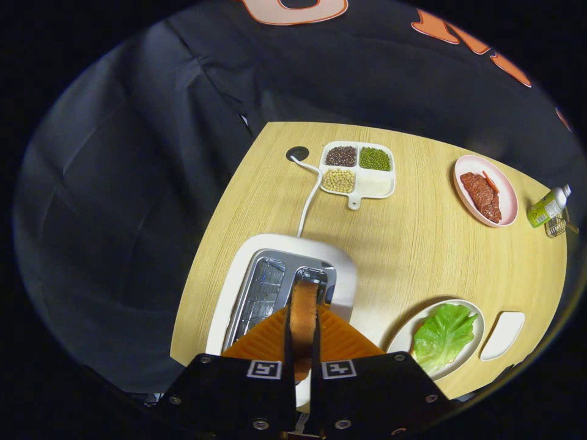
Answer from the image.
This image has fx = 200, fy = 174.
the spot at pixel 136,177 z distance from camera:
50.5 cm.
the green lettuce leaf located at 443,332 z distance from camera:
20.4 cm.
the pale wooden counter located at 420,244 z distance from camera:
31.4 cm.
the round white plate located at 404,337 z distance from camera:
23.5 cm.
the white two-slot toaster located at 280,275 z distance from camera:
18.5 cm.
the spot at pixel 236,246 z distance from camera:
39.2 cm.
